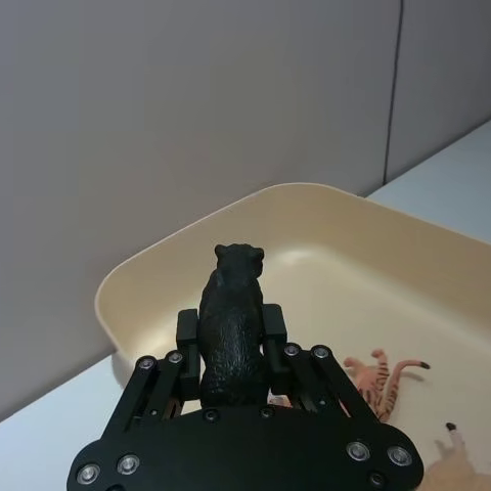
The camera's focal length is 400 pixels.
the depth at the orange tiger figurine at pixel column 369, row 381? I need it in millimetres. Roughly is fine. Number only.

271

